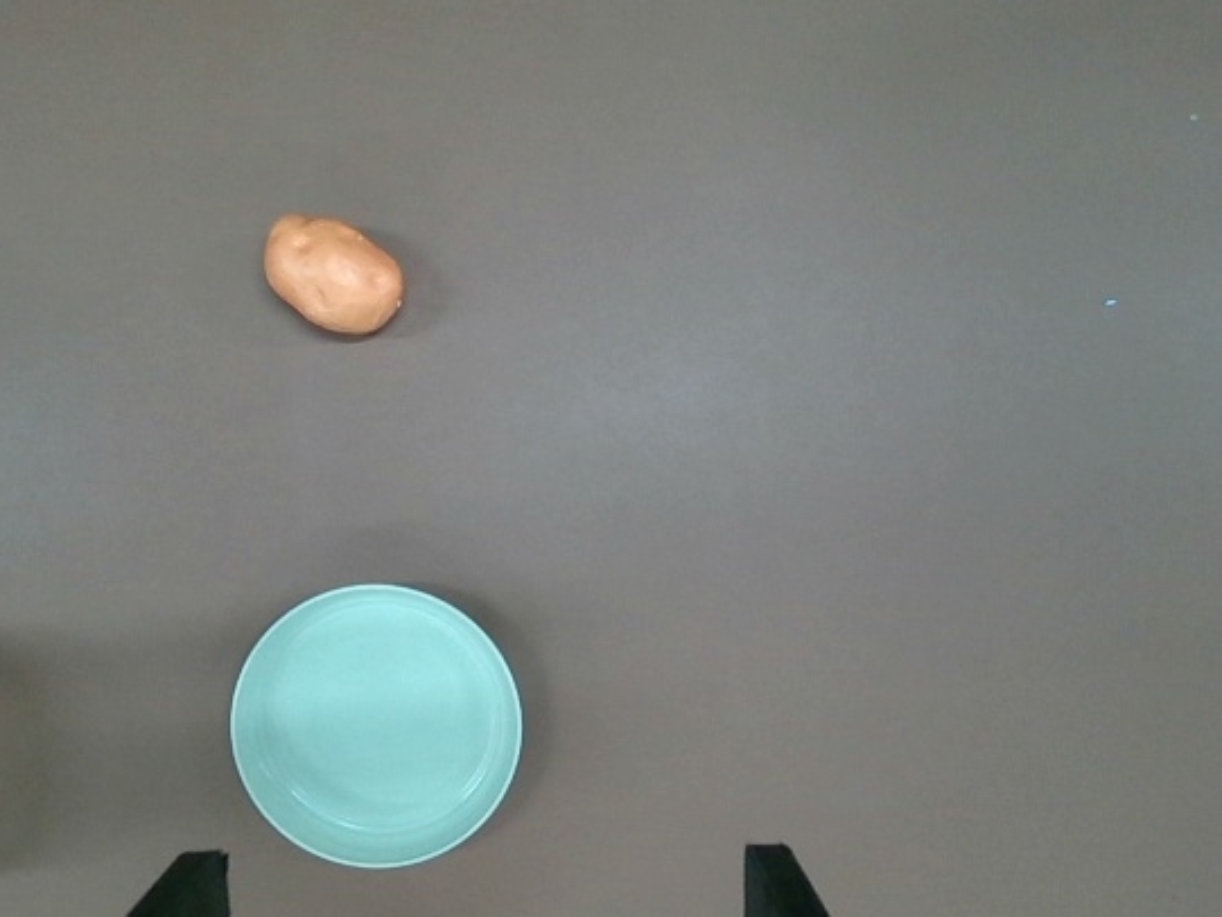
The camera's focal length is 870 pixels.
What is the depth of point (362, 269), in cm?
54.8
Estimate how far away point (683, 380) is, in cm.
61.2
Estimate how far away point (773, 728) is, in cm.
63.1
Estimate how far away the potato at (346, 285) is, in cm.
53.1
